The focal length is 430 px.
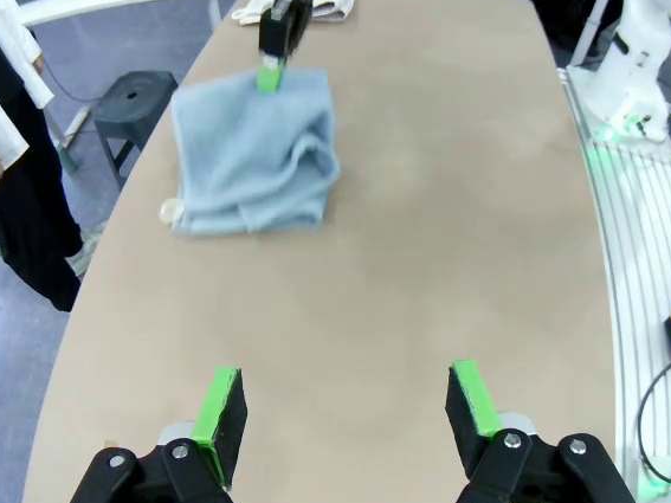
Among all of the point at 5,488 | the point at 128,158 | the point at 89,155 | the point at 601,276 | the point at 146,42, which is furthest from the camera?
the point at 146,42

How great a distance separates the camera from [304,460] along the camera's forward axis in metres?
0.349

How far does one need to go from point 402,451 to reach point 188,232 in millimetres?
323

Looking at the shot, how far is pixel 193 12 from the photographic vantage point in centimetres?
235.3

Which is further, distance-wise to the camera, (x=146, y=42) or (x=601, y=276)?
(x=146, y=42)

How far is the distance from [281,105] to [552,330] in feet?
1.200

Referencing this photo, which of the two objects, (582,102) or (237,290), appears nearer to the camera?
(237,290)

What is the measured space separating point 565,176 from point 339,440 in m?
0.426

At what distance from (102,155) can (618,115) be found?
1959 mm

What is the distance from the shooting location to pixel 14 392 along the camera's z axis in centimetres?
122.3

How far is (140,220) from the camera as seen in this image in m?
0.481

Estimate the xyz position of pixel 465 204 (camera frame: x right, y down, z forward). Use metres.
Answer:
(0.150, -0.055, 0.481)

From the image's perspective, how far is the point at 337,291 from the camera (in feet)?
1.411

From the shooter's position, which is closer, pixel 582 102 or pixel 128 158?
pixel 582 102

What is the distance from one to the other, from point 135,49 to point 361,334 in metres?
2.510

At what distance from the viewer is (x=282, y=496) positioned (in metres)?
0.333

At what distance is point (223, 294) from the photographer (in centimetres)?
43.1

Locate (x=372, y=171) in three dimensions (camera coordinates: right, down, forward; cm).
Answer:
(4.4, -9.6, 50.7)

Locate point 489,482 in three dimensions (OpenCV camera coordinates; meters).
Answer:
(0.033, 0.049, 0.078)

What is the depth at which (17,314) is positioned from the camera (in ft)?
4.518

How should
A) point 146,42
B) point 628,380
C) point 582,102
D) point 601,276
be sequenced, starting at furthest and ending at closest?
point 146,42 → point 582,102 → point 628,380 → point 601,276

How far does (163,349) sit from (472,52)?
0.629 m

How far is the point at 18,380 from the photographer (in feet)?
4.091
